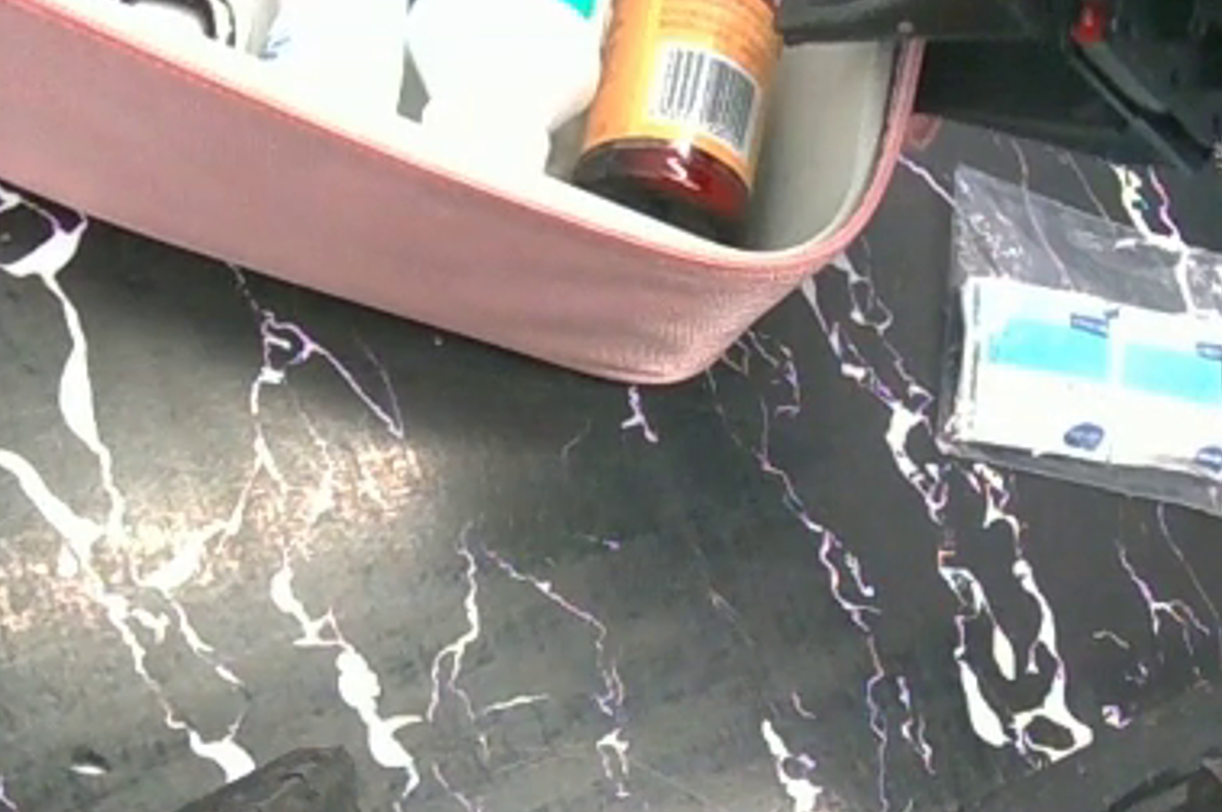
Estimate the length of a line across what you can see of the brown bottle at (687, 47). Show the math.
Real size ≈ 4.0 cm
Opposite edges: (610, 29), (773, 68)
Size in the image = √((773 − 610)² + (68 − 29)²) = 168 px
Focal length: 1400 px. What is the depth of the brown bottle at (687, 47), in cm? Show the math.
Depth = focal length × real size / size in the image = 1400 × 4.0 / 168 = 33.3 cm
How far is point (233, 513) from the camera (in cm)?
31.5
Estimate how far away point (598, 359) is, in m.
0.348
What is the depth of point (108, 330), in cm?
30.9
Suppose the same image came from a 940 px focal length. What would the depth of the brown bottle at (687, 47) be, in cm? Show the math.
Depth = focal length × real size / size in the image = 940 × 4.0 / 168 = 22.4 cm
